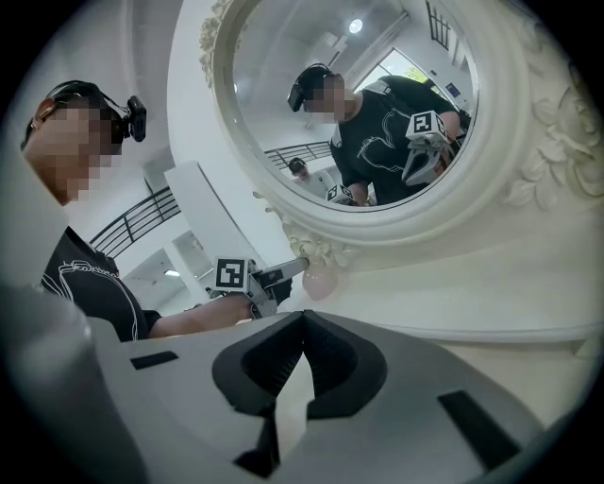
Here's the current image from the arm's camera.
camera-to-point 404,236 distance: 0.177 meters
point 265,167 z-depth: 0.338 meters
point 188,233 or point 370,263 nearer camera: point 370,263
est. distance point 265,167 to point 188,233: 3.112 meters
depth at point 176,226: 2.326 meters
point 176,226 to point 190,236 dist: 0.347 meters
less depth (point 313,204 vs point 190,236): point 313,204
